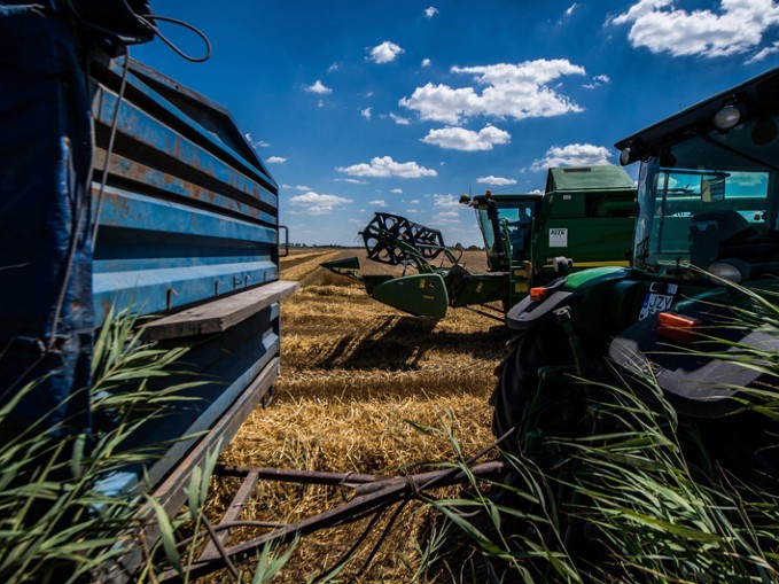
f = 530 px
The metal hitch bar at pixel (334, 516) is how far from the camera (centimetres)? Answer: 244.8 centimetres
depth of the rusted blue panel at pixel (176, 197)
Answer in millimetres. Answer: 2814 millimetres
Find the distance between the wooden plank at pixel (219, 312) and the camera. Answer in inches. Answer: 107.1 inches
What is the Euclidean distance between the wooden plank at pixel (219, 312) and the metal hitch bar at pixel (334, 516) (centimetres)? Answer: 116.9 centimetres
